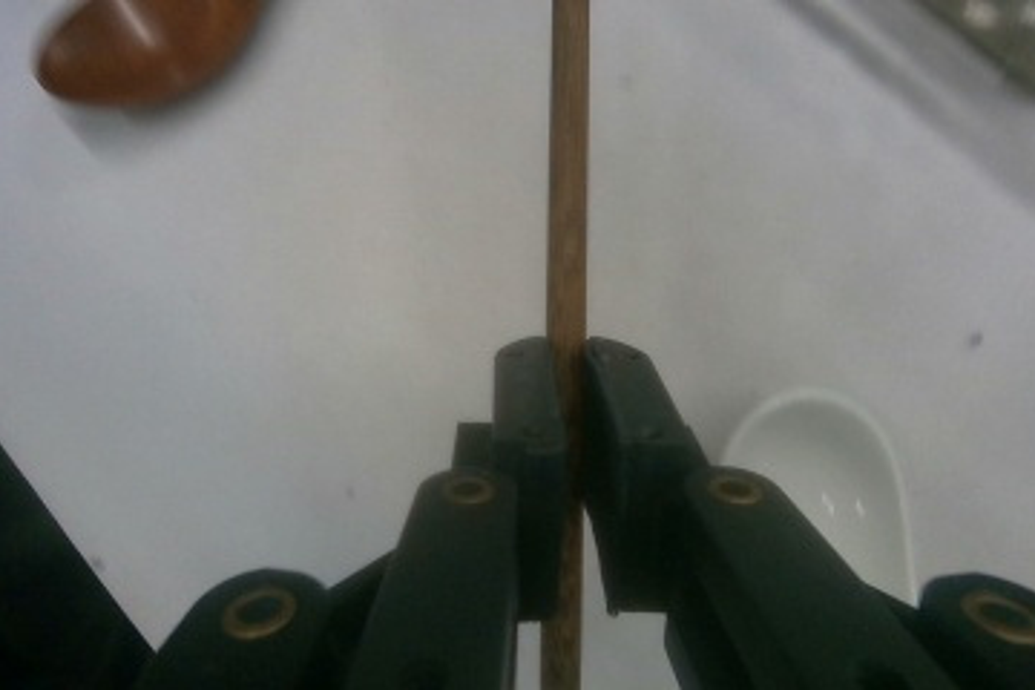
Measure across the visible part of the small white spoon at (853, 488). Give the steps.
Actual size ≈ 4.7 cm
Opposite edges: (755, 409), (909, 533)
Size in pixels = √((909 − 755)² + (533 − 409)²) = 198 px
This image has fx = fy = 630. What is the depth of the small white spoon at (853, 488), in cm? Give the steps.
Distance from the camera = focal length × actual size / size in pixels = 630 × 4.7 / 198 = 15.0 cm
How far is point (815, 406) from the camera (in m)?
0.16
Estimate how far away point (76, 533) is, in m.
0.16
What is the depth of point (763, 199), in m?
0.17
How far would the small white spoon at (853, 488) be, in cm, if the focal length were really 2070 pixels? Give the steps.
Distance from the camera = focal length × actual size / size in pixels = 2070 × 4.7 / 198 = 49.1 cm
